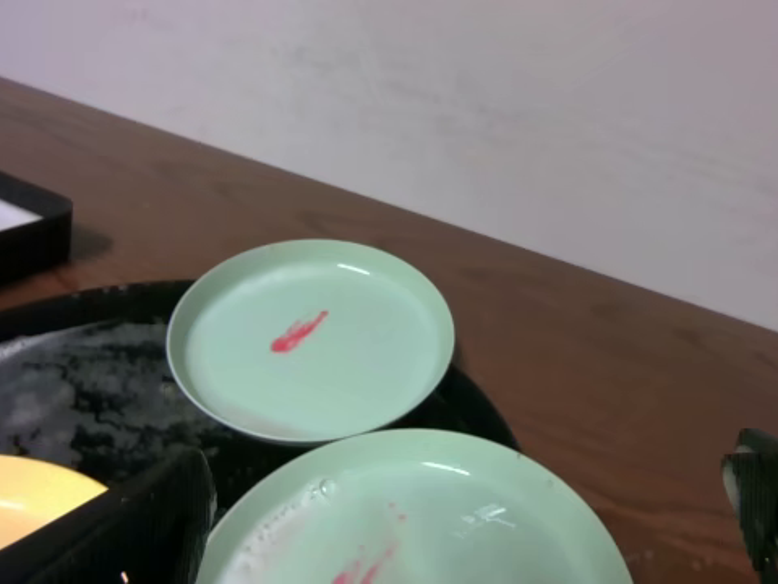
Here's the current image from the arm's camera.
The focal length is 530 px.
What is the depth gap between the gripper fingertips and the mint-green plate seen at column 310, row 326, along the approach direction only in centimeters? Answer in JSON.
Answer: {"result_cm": 25.8}
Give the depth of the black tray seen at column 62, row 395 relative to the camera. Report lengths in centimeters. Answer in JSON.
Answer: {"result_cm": 30.0}
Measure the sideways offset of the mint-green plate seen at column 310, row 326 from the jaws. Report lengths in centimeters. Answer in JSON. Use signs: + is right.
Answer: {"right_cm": -10.5}
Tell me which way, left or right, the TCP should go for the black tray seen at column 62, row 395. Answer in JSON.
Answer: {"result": "left"}
